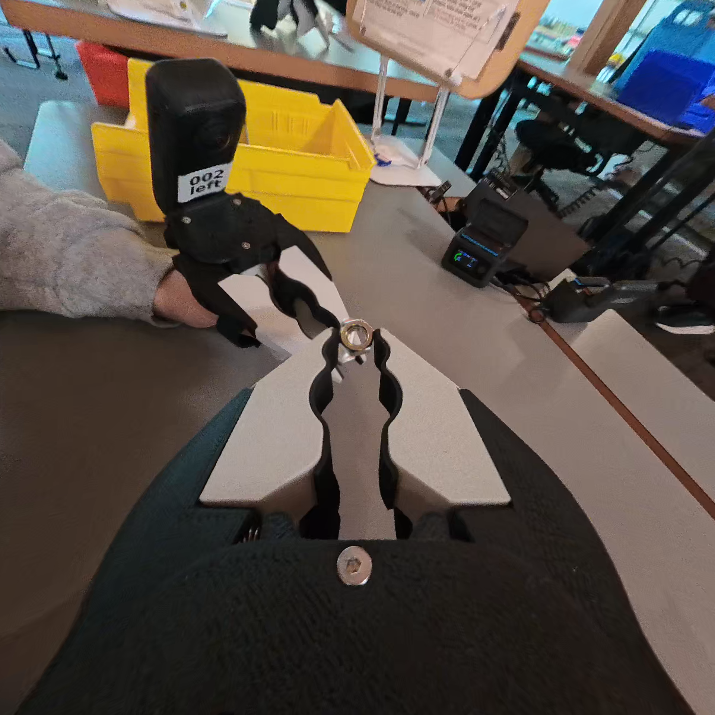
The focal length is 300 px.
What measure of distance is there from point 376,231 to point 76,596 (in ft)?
1.592

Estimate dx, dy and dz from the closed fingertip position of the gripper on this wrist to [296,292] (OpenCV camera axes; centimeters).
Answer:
(-4.5, -3.5, 6.9)

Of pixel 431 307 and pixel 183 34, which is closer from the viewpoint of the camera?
pixel 431 307

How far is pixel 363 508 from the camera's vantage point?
0.234m

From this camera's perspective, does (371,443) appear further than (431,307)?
No

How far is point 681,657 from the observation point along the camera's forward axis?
222mm

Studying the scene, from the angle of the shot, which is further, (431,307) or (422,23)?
(422,23)

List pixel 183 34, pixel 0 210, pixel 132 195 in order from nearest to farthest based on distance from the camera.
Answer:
1. pixel 0 210
2. pixel 132 195
3. pixel 183 34

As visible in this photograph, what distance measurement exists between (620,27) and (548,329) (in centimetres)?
279.6

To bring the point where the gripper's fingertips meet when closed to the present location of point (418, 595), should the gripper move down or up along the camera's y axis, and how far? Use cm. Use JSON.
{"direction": "down", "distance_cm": 5.0}

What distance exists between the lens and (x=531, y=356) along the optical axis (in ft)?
1.241

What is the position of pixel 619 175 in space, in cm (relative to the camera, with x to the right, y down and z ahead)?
(258.5, -179.9, 296.0)

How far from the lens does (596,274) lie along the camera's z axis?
148.0 centimetres

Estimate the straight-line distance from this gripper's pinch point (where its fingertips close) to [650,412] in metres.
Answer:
0.423

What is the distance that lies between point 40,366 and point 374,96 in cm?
80.1

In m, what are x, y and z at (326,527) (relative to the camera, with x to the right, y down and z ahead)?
(-0.023, 0.125, 0.220)

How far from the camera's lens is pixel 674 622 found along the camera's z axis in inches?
9.25

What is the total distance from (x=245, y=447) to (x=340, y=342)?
82 mm

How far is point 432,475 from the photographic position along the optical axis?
6.9 cm

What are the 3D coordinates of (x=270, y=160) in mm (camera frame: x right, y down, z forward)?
(-95, -216, 329)

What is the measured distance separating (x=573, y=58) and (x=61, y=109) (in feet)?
9.708

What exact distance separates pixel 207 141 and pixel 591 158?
254.7cm

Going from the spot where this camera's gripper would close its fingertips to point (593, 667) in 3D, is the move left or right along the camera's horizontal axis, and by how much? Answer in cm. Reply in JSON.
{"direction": "right", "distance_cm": 3.2}

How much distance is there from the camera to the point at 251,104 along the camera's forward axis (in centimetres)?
44.1

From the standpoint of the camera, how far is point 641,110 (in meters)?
1.252

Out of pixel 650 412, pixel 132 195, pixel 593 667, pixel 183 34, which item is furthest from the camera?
pixel 183 34

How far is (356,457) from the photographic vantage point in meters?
0.256
